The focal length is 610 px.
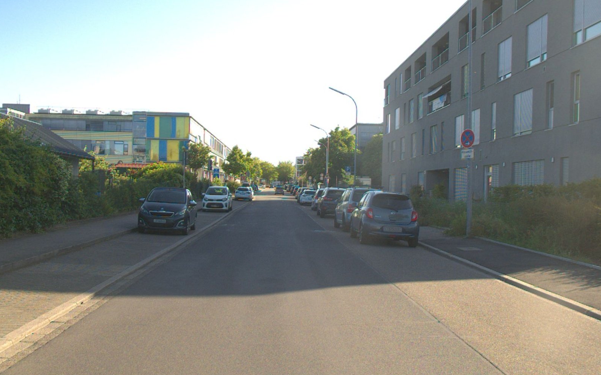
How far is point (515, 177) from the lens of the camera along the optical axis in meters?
37.2

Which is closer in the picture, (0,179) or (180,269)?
(180,269)

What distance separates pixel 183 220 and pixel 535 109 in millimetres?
23113

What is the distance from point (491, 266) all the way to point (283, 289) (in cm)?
581

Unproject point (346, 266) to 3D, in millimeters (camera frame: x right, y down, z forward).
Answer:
(916, 1505, 12249)

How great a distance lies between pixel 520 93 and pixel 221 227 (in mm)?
21823

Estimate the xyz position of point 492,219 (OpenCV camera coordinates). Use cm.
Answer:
(619, 98, 1980)

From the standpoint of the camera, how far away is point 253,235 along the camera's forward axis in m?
19.6

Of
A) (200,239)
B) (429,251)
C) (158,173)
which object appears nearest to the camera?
(429,251)

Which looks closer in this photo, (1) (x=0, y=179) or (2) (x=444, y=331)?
(2) (x=444, y=331)

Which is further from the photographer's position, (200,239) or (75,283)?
(200,239)

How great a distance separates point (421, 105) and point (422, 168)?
6.31 m

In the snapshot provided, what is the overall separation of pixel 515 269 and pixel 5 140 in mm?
12329

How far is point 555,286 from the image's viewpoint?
1039cm

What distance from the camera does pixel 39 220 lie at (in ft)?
53.4

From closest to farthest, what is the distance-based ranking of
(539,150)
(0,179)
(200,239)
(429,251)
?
1. (0,179)
2. (429,251)
3. (200,239)
4. (539,150)

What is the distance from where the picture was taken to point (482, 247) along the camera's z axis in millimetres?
16549

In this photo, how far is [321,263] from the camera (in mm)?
12425

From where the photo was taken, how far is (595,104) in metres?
28.0

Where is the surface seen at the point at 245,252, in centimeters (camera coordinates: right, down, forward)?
(-131, 146, 1446)

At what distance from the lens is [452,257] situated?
600 inches

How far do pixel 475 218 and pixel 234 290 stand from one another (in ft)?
41.7

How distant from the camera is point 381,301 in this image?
851 cm
